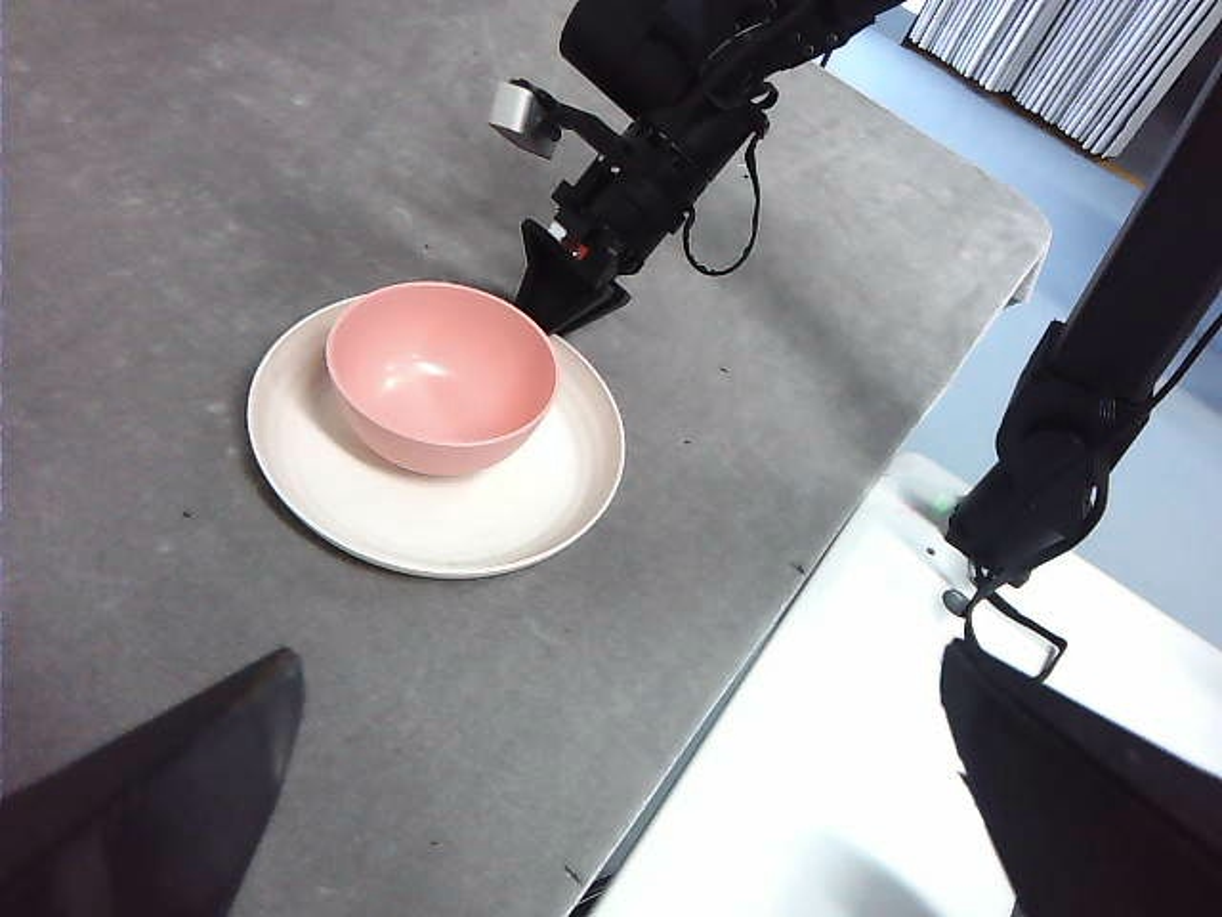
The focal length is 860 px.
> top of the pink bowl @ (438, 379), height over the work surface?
5.1 centimetres.
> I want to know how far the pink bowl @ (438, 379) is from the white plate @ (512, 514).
10.3 centimetres.
